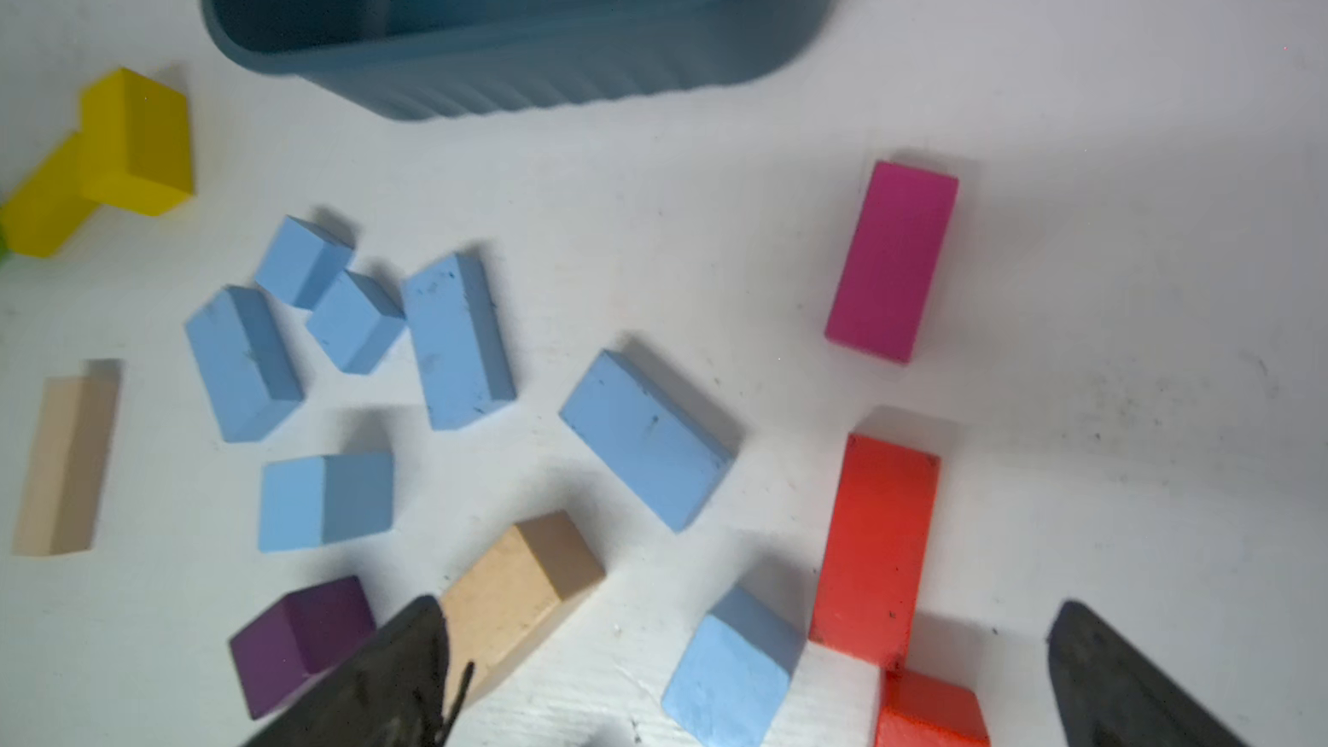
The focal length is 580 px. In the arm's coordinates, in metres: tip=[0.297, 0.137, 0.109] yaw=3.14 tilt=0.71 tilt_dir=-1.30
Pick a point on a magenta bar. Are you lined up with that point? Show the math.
Magenta bar: pixel (896, 243)
Spot straight below the gripper: (821, 535)
Gap right in the image ≈ 0.028 m
Gap up in the image ≈ 0.089 m
Image right, in the arm's axes = (cos(yaw), sin(yaw)) = (cos(3.14), sin(3.14)) = (-1.000, 0.002)
Image up, in the arm's axes = (-sin(yaw), cos(yaw)) = (-0.002, -1.000)
Move = gap right * image right + gap up * image up = 0.028 * (-1.000, 0.002) + 0.089 * (-0.002, -1.000) = (-0.028, -0.089) m
Target = tip + move = (0.297, 0.137) + (-0.028, -0.089) = (0.269, 0.048) m
Distance to move = sqrt((-0.028)^2 + (-0.089)^2) = 0.093 m
Lined up (within 0.02 m)? 0.093 >= 0.02, so no
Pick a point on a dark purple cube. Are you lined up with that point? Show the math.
Dark purple cube: pixel (316, 624)
Spot straight below the gripper: (821, 535)
Gap right in the image ≈ -0.181 m
Gap up in the image ≈ -0.032 m
Image right, in the arm's axes = (cos(yaw), sin(yaw)) = (cos(3.14), sin(3.14)) = (-1.000, 0.002)
Image up, in the arm's axes = (-sin(yaw), cos(yaw)) = (-0.002, -1.000)
Move = gap right * image right + gap up * image up = -0.181 * (-1.000, 0.002) + (-0.032) * (-0.002, -1.000) = (0.181, 0.032) m
Target = tip + move = (0.297, 0.137) + (0.181, 0.032) = (0.478, 0.169) m
Distance to move = sqrt(0.181^2 + 0.032^2) = 0.184 m
Lined up (within 0.02 m)? 0.184 >= 0.02, so no
